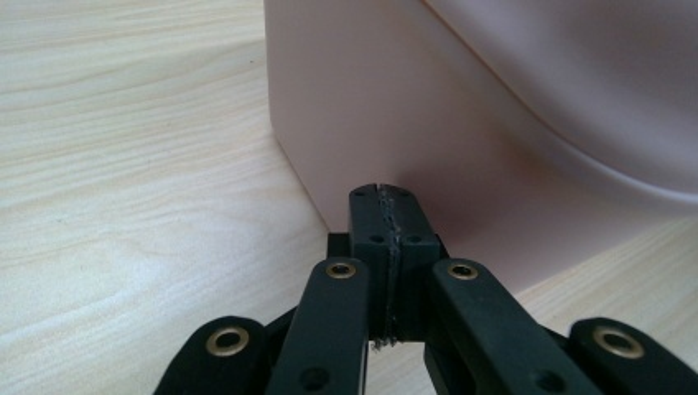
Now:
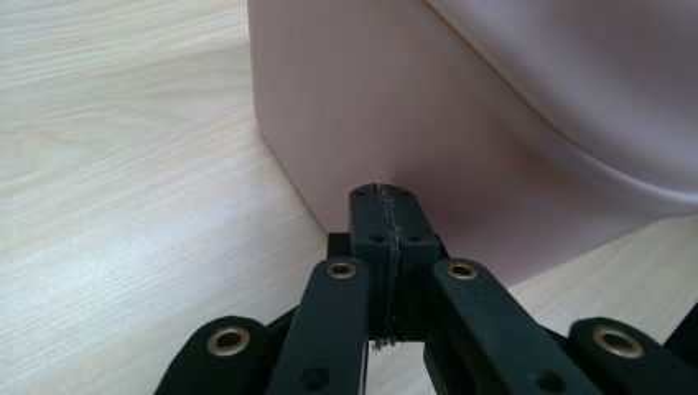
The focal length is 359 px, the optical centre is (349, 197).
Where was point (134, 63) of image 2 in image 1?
[222, 152]
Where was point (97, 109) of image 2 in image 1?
[184, 211]
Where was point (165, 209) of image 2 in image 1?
hidden
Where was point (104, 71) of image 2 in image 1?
[192, 163]
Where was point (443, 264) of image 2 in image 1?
on the gripper
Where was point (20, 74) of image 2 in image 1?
[109, 167]
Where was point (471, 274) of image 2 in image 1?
on the gripper
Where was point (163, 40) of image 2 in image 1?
[252, 124]
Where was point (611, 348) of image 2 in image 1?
on the gripper
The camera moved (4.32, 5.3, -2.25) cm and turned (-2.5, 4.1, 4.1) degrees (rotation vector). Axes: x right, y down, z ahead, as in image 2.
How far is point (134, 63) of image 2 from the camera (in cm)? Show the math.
Same point in image 1: (222, 152)
Lens distortion: small
With the camera's turn undone = (222, 152) rotated by (2.5, -4.1, -4.1) degrees = (188, 145)
Shift in y = 145 - 63 = 82 px
Pixels from centre = 145 - 197 = -52 px
Depth = (focal length · move down - pixels from centre · move ahead) / shift = (359 · 5.3 - (-52) · (-2.25)) / 82 = (1902.7 - 117) / 82 = 1785.7 / 82 = 21.8 cm
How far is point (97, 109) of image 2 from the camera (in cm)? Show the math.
Same point in image 1: (184, 211)
Lens distortion: small
With the camera's turn undone = (184, 211) rotated by (2.5, -4.1, -4.1) degrees = (153, 209)
Shift in y = 209 - 109 = 100 px
Pixels from centre = 209 - 197 = 12 px
Depth = (focal length · move down - pixels from centre · move ahead) / shift = (359 · 5.3 - 12 · (-2.25)) / 100 = (1902.7 - (-27)) / 100 = 1929.7 / 100 = 19.3 cm
